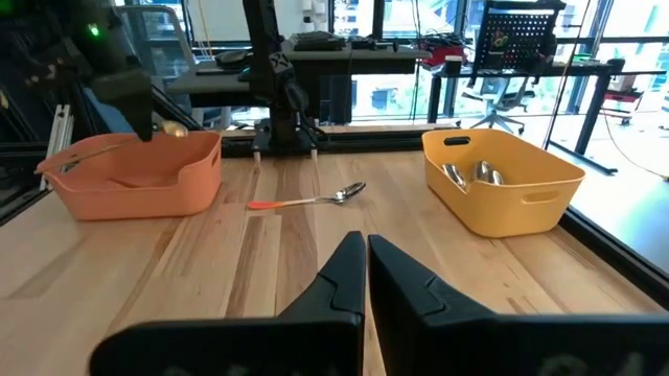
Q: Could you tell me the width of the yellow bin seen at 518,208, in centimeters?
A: Around 21.2 centimeters across.
